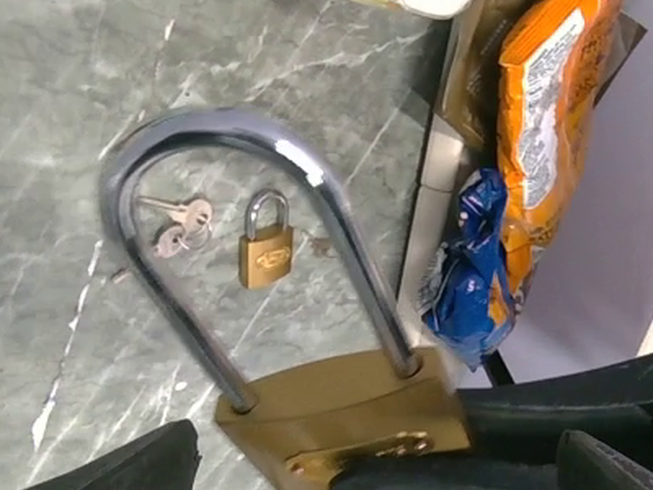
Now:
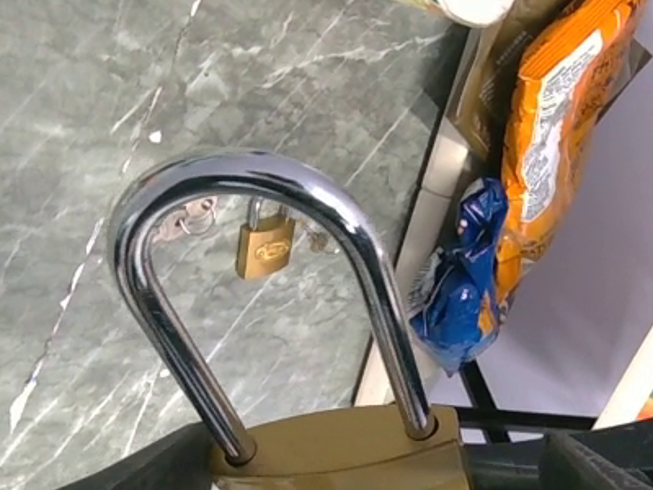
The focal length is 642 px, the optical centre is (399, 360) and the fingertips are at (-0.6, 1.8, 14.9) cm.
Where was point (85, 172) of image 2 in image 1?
[79, 198]
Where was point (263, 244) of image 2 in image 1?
[263, 253]
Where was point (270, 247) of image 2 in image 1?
[270, 255]
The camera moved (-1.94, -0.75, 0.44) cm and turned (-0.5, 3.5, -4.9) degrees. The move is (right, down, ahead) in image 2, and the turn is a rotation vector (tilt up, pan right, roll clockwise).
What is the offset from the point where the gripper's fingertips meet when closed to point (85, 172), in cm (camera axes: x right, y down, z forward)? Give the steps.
Match in image 1: (79, 198)
Lens distortion: small
With the camera's turn undone = (79, 198) rotated by (0.5, -3.5, 4.9) degrees = (44, 157)
Parallax in x = 44 - 85 = -41 px
Pixels from centre = 44 - 399 = -355 px
Depth = (focal length * move right - pixels from centre * move ahead) / parallax = (642 * (-1.94) - (-355) * 0.44) / (-41) = (-1245.48 - (-156.2)) / (-41) = -1089.28 / (-41) = 26.6 cm
Right of the camera ~ -13.2 cm
Down from the camera ~ -7.9 cm
Offset = (right, down, depth) - fingertips = (-13.2, -7.9, 26.6) - (-0.6, 1.8, 14.9) = (-12.6, -9.7, 11.7) cm
If I closed now, would that point be between the fingertips? no
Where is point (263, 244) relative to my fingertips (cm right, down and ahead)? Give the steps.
Match in image 1: (263, 253)
Lens distortion: small
With the camera's turn undone = (263, 253) rotated by (0.5, -3.5, 4.9) degrees = (231, 233)
Parallax in x = 231 - 263 = -32 px
Pixels from centre = 231 - 399 = -168 px
Depth = (focal length * move right - pixels from centre * move ahead) / parallax = (642 * (-1.94) - (-168) * 0.44) / (-32) = (-1245.48 - (-73.92)) / (-32) = -1171.56 / (-32) = 36.6 cm
Right of the camera = (x - centre x) * depth / focal length = (263 - 399) * 36.6 / 642 = -7.8 cm
Down from the camera = (y - centre y) * depth / focal length = (244 - 360) * 36.6 / 642 = -6.6 cm
Offset = (right, down, depth) - fingertips = (-7.8, -6.6, 36.6) - (-0.6, 1.8, 14.9) = (-7.2, -8.4, 21.7) cm
If I closed now, would that point be between the fingertips? no
